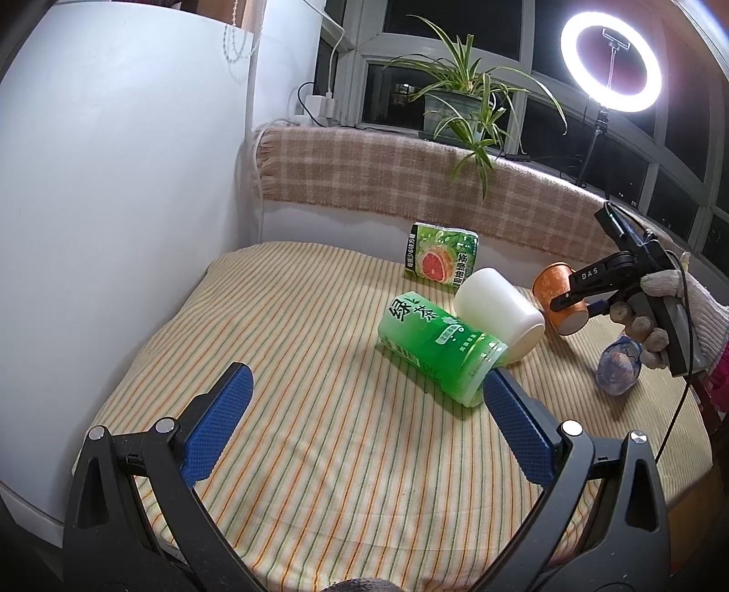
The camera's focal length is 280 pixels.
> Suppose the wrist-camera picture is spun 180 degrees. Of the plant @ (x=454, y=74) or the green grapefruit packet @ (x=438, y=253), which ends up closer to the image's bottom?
the plant
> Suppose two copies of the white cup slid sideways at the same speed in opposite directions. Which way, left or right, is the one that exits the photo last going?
left
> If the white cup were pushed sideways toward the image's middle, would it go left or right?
left
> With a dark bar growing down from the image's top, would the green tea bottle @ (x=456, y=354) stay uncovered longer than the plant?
yes
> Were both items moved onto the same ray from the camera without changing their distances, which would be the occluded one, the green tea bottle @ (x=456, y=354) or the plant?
the plant
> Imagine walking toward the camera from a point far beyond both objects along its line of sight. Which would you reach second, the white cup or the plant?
the white cup
